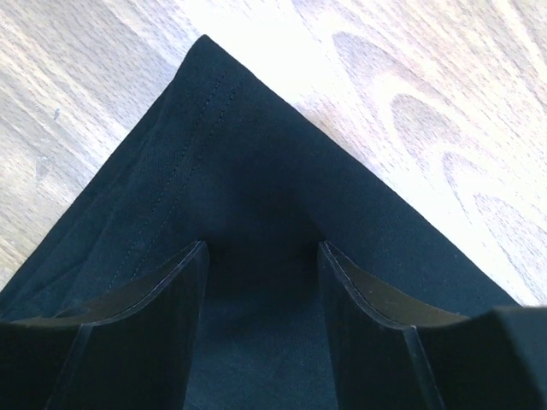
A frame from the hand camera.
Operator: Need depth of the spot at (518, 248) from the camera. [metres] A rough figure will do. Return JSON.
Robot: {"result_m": 0.15}
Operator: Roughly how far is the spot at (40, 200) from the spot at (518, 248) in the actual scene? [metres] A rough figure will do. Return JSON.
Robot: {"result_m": 0.22}
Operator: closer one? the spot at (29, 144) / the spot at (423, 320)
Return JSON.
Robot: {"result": "spot at (423, 320)"}
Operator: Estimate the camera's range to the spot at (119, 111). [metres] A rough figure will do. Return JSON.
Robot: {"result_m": 0.14}
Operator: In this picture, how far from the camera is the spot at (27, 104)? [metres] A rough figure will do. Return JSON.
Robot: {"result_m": 0.14}
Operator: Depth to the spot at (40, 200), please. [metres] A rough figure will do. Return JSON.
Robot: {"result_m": 0.15}
